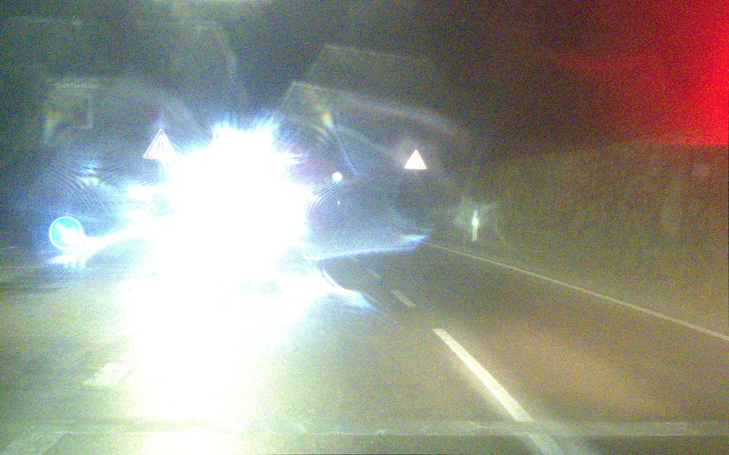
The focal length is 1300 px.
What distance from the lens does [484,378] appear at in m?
11.1

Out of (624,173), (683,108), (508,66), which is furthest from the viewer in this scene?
(508,66)

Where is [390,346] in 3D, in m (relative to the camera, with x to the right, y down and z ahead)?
(0.28, 1.23, 13.01)

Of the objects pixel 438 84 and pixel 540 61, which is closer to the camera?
pixel 540 61

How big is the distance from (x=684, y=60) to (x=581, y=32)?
9428mm

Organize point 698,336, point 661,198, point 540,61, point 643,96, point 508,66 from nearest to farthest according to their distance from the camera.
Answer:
point 698,336 < point 661,198 < point 643,96 < point 540,61 < point 508,66

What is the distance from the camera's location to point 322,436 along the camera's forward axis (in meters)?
8.37

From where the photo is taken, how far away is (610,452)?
316 inches

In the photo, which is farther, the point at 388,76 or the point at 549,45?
the point at 388,76

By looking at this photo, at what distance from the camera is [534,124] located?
1973 inches

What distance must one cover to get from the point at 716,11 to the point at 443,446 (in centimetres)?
2400

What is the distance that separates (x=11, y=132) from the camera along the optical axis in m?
23.8

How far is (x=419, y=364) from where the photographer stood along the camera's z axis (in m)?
11.8

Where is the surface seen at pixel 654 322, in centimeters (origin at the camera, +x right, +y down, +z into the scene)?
(358, 121, 1593)

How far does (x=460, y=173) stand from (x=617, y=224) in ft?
83.8

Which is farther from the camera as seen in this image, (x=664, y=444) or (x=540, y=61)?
(x=540, y=61)

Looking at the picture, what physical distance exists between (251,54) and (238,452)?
24665 millimetres

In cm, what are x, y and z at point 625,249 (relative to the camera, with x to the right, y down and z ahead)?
(487, 49, 2409)

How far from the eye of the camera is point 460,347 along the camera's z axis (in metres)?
13.2

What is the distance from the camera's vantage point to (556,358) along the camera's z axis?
1257 centimetres

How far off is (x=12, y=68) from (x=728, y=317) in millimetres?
13958

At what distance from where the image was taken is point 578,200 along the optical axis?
28432mm

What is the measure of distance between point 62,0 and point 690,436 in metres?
17.8
